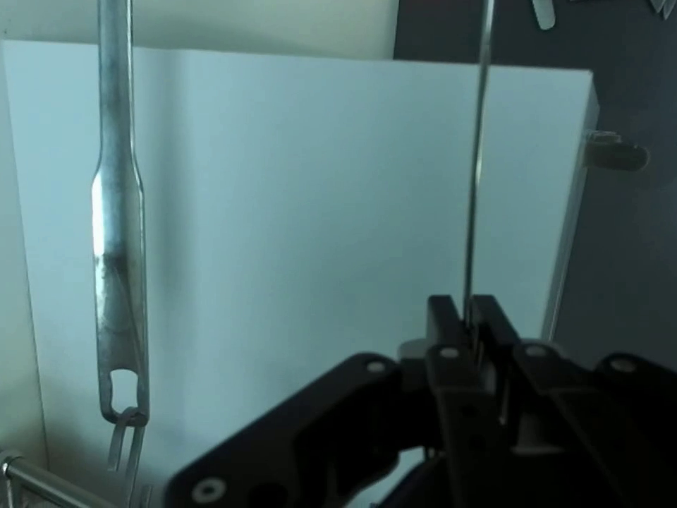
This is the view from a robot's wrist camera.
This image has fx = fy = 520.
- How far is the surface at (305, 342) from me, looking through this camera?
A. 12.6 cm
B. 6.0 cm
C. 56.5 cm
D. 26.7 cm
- D.
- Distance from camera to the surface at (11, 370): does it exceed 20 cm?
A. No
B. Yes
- B.
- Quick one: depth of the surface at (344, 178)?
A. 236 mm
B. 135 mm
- A.
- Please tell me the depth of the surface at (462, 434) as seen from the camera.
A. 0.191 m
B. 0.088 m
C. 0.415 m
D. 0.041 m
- B.
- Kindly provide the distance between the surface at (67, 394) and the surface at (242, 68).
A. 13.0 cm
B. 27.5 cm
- B.
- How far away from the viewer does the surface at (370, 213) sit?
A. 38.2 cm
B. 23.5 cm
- B.
